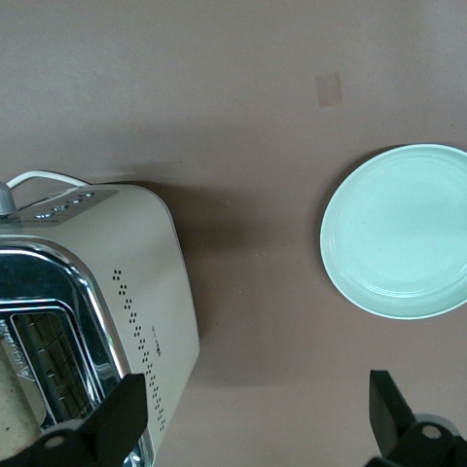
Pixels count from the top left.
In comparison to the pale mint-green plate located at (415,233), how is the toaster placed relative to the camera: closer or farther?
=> closer
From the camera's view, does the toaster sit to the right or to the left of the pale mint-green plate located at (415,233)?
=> left
